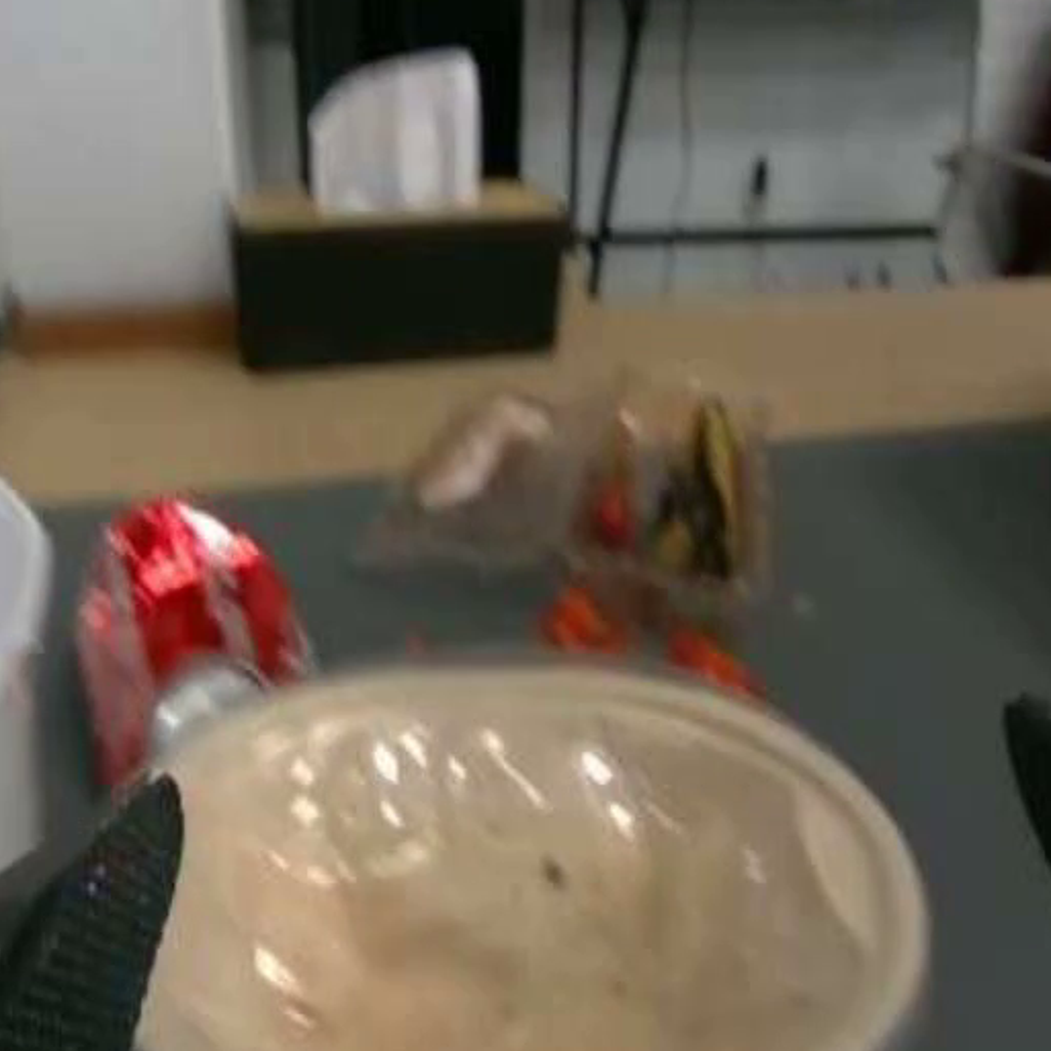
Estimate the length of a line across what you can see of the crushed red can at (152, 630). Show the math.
Physical size: about 8.7 cm
Endpoints: (80, 675), (271, 557)
Size in the image = sqrt((271 - 80)^2 + (675 - 557)^2) = 225 px
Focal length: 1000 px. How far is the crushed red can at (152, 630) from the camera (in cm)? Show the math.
Distance = focal length * physical size / size in the image = 1000 * 8.7 / 225 = 38.7 cm
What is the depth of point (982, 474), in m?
0.594
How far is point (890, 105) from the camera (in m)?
2.801
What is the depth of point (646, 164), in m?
2.754
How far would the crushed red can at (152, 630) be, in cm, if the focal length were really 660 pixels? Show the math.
Distance = focal length * physical size / size in the image = 660 * 8.7 / 225 = 25.5 cm
